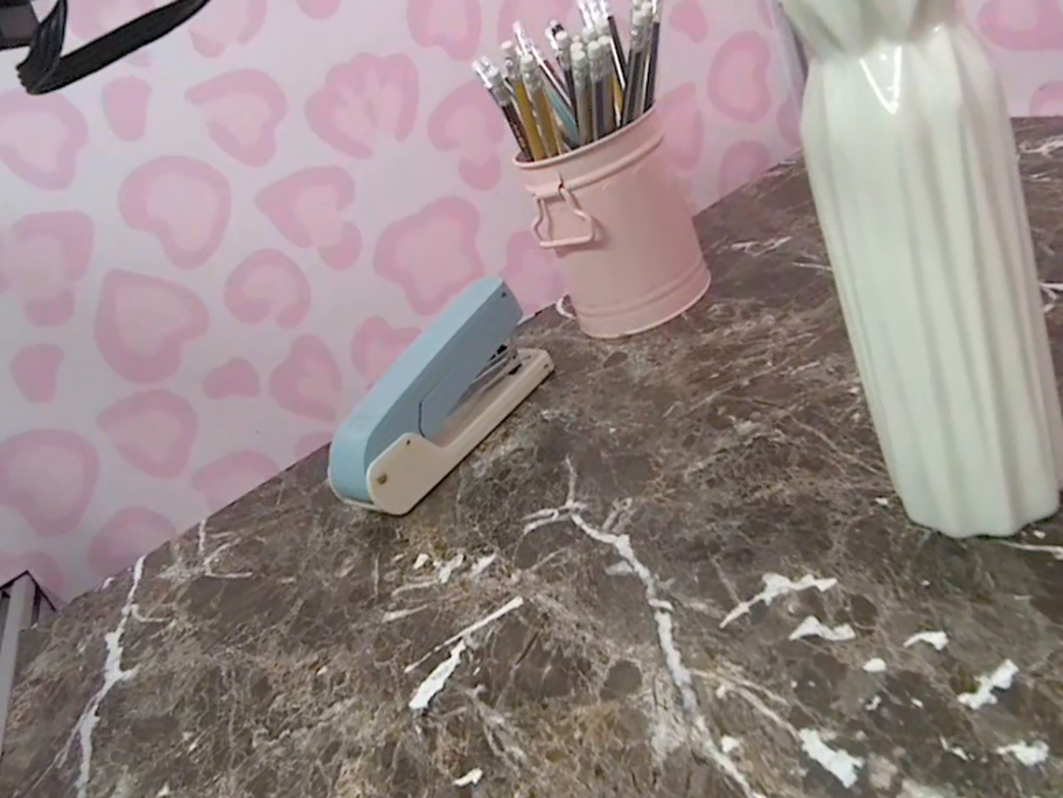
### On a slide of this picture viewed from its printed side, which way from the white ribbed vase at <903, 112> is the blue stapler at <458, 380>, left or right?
left

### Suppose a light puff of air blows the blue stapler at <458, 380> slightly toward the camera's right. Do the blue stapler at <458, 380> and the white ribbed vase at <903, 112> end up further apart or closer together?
closer together

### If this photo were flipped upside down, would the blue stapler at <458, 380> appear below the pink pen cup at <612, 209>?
no

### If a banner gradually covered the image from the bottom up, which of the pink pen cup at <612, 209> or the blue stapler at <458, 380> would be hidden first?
the blue stapler

